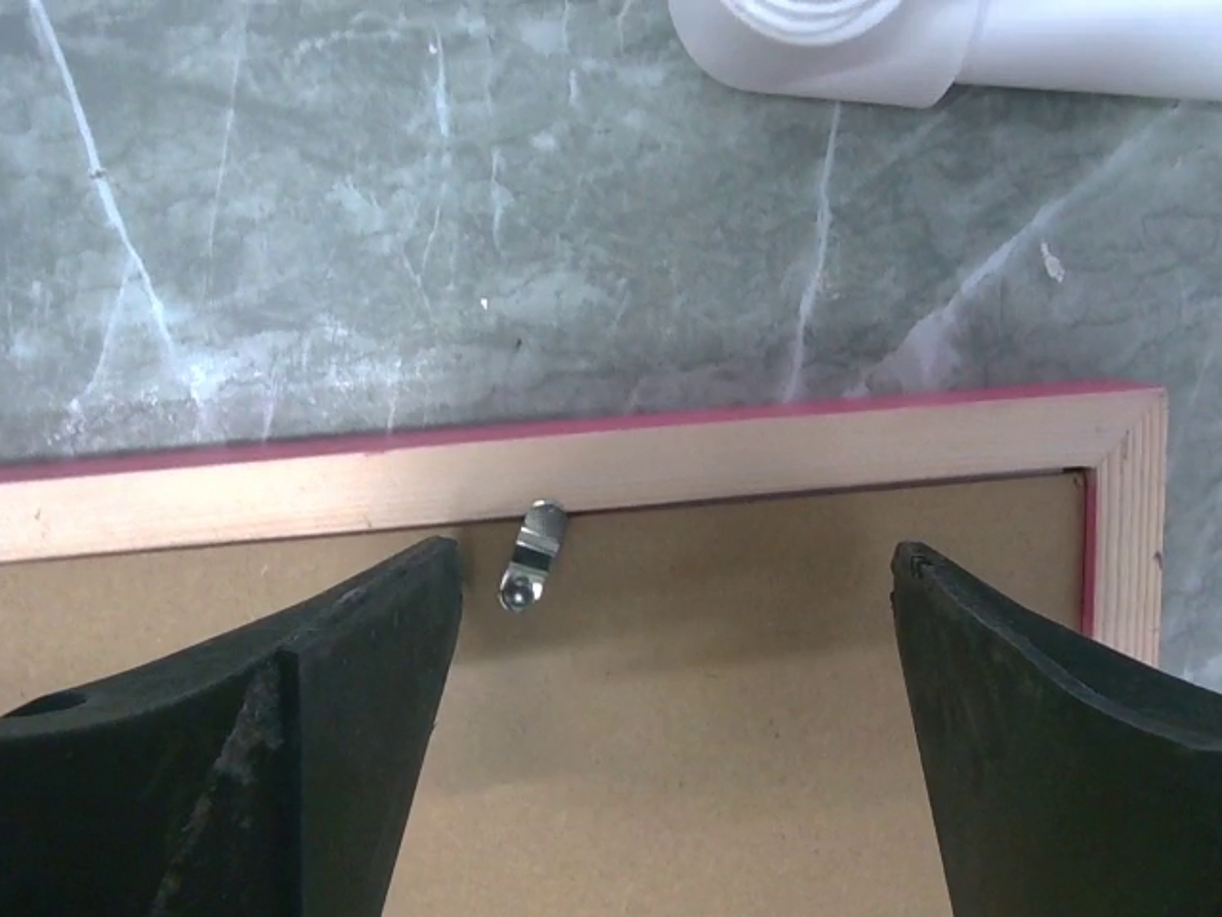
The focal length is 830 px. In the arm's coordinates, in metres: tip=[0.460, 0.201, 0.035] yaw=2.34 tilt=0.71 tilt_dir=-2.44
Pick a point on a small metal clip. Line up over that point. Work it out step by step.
Small metal clip: pixel (539, 535)
Spot straight below the gripper: (671, 533)
Offset right in the picture: about -0.024 m
Offset up in the picture: about 0.002 m
Picture right, in the arm's axes = (cos(yaw), sin(yaw)) = (cos(2.34), sin(2.34)) = (-0.696, 0.718)
Picture up, in the arm's axes = (-sin(yaw), cos(yaw)) = (-0.718, -0.696)
Move = offset right * picture right + offset up * picture up = -0.024 * (-0.696, 0.718) + 0.002 * (-0.718, -0.696) = (0.015, -0.019) m
Target = tip + move = (0.460, 0.201) + (0.015, -0.019) = (0.475, 0.182) m
Distance to move = sqrt(0.015^2 + (-0.019)^2) = 0.024 m
Lined up before moving (within 0.02 m)? 0.024 >= 0.02, so no
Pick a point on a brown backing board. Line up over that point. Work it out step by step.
Brown backing board: pixel (674, 759)
Spot straight below the gripper: (671, 533)
Offset right in the picture: about 0.000 m
Offset up in the picture: about -0.049 m
Picture right, in the arm's axes = (cos(yaw), sin(yaw)) = (cos(2.34), sin(2.34)) = (-0.696, 0.718)
Picture up, in the arm's axes = (-sin(yaw), cos(yaw)) = (-0.718, -0.696)
Move = offset right * picture right + offset up * picture up = 0.000 * (-0.696, 0.718) + (-0.049) * (-0.718, -0.696) = (0.035, 0.034) m
Target = tip + move = (0.460, 0.201) + (0.035, 0.034) = (0.495, 0.235) m
Distance to move = sqrt(0.035^2 + 0.034^2) = 0.049 m
Lined up before moving (within 0.02 m)? 0.049 >= 0.02, so no
